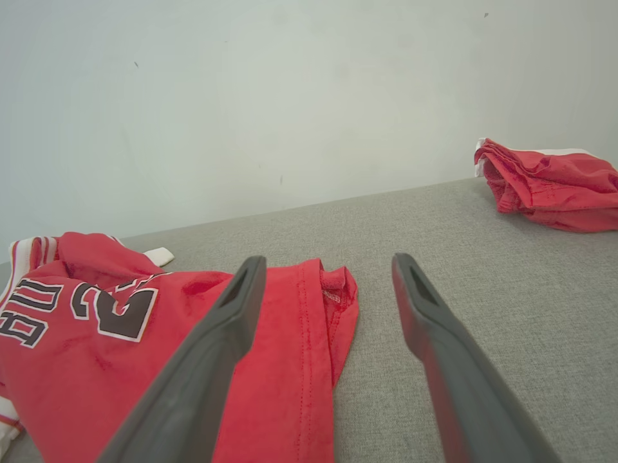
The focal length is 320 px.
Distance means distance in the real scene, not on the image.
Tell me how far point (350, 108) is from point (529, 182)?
0.362 meters

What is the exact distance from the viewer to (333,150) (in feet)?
1.948

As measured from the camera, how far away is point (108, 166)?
2.187ft

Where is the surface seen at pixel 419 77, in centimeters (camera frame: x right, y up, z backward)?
(18.4, 25.8, -52.4)

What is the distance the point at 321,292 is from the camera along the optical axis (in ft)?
0.738

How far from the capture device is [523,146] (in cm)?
54.0

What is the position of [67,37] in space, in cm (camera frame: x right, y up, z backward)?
(-40.9, 32.9, -57.5)

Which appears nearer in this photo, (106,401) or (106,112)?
(106,401)

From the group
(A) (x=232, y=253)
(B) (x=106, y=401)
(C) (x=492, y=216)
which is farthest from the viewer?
(A) (x=232, y=253)

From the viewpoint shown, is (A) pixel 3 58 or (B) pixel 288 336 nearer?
(B) pixel 288 336

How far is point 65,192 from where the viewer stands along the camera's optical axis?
70.7cm

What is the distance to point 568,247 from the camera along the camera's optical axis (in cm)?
24.5

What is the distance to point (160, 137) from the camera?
62.6cm

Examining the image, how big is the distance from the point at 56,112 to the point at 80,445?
0.668 m

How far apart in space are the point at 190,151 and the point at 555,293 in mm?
615

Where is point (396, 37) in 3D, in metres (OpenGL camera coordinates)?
(0.139, 0.310, -0.507)

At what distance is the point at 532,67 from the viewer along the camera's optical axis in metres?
0.491

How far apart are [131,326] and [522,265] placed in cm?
30.8

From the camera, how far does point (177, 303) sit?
0.239m

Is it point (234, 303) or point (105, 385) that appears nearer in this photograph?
point (234, 303)

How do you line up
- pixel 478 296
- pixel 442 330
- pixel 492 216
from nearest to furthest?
pixel 442 330 → pixel 478 296 → pixel 492 216

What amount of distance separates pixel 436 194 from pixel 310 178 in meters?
0.280

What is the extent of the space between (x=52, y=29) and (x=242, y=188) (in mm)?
404
